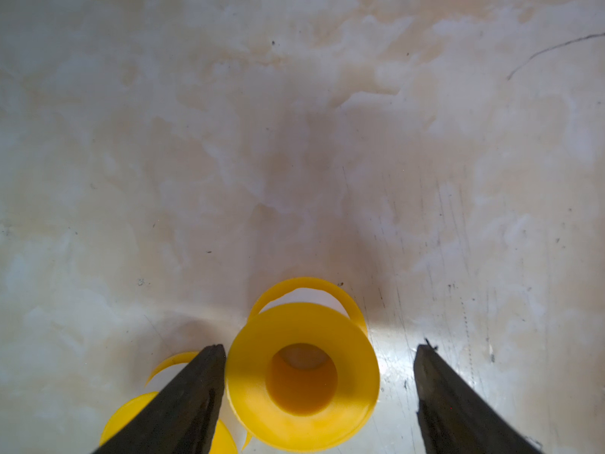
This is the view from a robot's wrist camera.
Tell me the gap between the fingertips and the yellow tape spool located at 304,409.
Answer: The Euclidean distance from the gripper fingertips to the yellow tape spool located at 304,409 is 17mm.
